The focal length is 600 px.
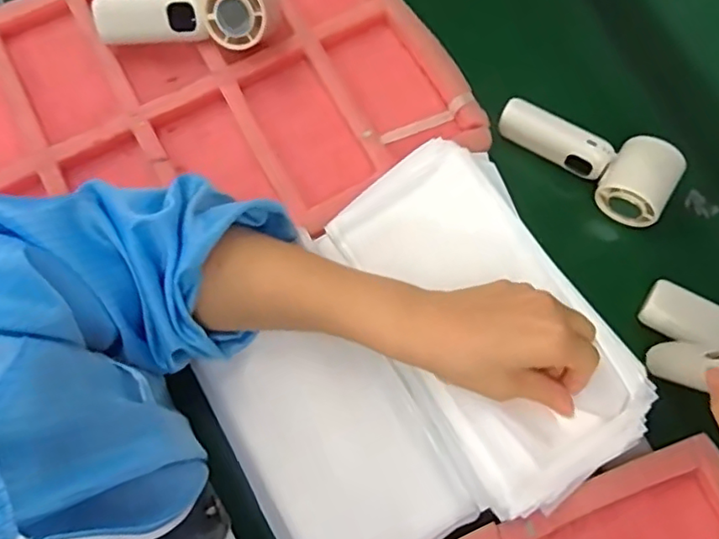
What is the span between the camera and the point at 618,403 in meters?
0.39

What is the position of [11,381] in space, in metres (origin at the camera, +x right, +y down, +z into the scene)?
(-0.141, 0.046, 0.250)

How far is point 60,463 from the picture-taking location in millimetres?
260

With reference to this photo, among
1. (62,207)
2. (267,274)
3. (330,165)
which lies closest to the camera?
(62,207)

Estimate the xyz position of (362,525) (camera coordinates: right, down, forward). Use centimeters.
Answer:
(0.2, 17.8, 41.5)

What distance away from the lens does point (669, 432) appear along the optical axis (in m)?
0.43

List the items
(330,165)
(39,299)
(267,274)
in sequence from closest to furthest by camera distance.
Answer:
(39,299) < (267,274) < (330,165)

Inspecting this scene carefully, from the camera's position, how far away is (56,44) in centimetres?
57.3

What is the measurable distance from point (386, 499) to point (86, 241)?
25.9 centimetres

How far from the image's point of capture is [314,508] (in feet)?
1.38

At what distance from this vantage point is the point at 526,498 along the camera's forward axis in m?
0.39

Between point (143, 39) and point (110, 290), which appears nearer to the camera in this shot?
point (110, 290)

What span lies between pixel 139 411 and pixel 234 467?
5.83 inches

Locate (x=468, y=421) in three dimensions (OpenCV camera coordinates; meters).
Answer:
(0.074, 0.103, 0.399)

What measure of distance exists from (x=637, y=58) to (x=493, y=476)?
36.85 inches

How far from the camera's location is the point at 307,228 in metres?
0.48

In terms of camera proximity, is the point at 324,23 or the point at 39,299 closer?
the point at 39,299

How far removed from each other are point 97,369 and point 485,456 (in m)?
0.25

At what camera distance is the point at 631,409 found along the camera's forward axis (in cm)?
39.5

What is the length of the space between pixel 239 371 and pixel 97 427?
0.17m

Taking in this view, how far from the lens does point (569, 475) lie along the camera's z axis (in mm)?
401

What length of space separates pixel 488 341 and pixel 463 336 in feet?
0.05

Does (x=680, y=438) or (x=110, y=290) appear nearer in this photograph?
(x=110, y=290)
